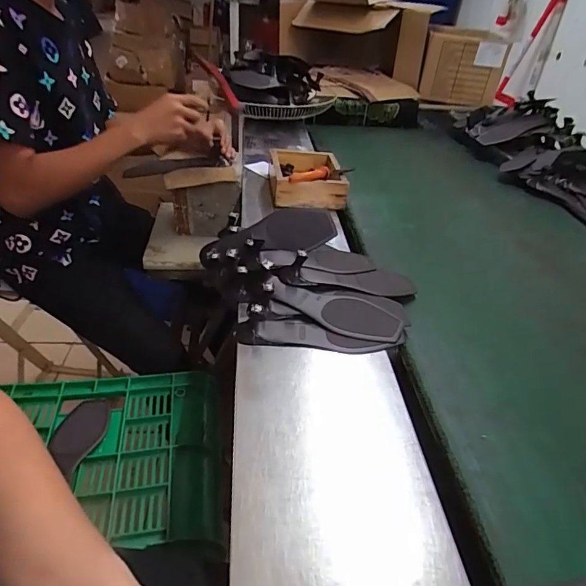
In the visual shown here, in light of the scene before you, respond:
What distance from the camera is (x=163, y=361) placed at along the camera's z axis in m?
1.005

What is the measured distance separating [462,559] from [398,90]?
172.7 centimetres

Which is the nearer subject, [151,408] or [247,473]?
[247,473]

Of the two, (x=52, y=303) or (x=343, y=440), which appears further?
(x=52, y=303)

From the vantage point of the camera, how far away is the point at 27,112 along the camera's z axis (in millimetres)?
767

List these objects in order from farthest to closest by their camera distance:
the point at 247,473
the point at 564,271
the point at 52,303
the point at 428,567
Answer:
the point at 52,303, the point at 564,271, the point at 247,473, the point at 428,567

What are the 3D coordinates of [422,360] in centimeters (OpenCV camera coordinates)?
(17.6, 9.2, 59.2)

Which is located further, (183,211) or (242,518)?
(183,211)

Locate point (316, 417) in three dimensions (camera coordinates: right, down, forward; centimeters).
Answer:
(2.6, 13.7, 47.9)

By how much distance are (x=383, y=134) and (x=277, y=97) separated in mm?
592

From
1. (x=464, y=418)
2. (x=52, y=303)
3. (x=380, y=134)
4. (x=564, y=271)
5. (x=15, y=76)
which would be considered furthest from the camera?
(x=380, y=134)

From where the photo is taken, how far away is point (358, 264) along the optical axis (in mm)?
717

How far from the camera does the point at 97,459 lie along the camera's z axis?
66.4 cm

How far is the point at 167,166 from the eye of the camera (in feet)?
3.255

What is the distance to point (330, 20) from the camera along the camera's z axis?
6.400 ft

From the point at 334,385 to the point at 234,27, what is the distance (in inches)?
64.35

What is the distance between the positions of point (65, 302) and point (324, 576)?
0.813 metres

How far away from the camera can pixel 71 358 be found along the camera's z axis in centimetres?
167.7

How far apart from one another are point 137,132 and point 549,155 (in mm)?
1080

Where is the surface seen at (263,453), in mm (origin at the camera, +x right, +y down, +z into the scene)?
(-30, 164, 441)

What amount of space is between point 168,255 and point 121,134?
0.256 meters

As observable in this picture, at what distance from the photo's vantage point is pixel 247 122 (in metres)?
1.425

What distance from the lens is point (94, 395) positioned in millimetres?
762
